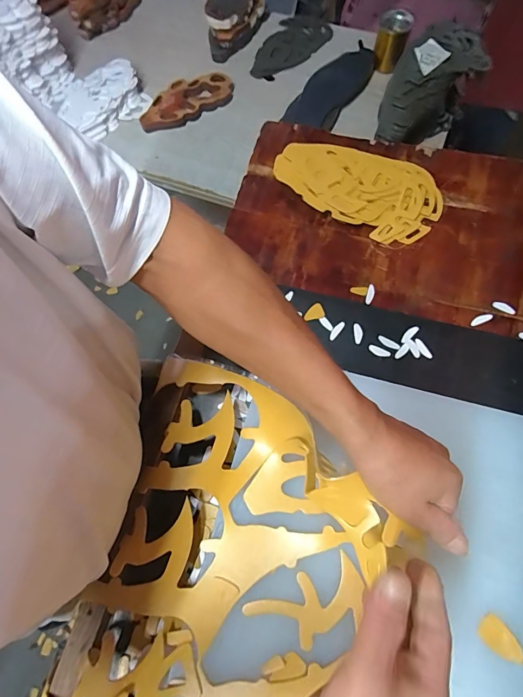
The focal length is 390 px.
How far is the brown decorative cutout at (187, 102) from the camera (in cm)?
89.4
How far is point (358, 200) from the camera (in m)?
0.607
